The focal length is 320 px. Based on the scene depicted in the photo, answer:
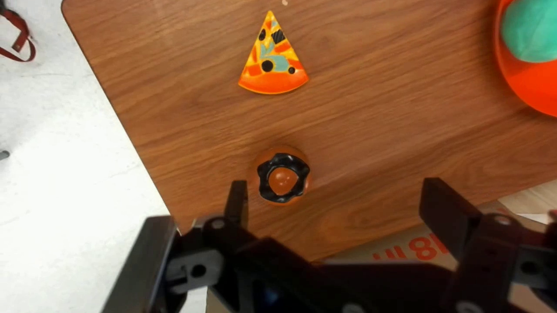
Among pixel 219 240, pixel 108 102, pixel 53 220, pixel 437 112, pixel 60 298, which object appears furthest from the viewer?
pixel 60 298

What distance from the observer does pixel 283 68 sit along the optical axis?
28.1 cm

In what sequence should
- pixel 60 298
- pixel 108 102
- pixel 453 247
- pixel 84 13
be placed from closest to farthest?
1. pixel 453 247
2. pixel 84 13
3. pixel 108 102
4. pixel 60 298

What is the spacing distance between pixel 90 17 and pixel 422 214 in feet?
1.003

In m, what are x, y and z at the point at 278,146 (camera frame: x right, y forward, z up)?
(-0.001, 0.311, 0.011)

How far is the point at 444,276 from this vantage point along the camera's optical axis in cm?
9.1

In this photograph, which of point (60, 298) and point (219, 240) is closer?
point (219, 240)

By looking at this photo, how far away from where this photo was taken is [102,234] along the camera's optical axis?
1.106 meters

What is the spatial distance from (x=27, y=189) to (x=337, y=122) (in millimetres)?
1147

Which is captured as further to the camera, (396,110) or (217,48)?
(396,110)

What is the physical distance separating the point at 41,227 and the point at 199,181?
1074 mm

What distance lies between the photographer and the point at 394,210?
0.344 m

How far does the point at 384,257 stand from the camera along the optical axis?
0.337 m

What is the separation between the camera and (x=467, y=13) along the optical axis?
0.287 m

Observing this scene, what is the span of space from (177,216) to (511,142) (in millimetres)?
351

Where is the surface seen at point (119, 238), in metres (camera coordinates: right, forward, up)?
(-0.559, 1.114, -0.283)

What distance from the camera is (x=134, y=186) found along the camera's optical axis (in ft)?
3.481

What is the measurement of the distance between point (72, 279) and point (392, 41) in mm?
1347

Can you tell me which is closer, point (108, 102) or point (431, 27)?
point (431, 27)

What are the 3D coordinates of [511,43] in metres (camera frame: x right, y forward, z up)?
(0.193, 0.267, 0.096)

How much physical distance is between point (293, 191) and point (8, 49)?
1.043 metres

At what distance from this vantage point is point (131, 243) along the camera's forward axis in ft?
3.673

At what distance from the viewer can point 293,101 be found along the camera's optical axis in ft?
1.007
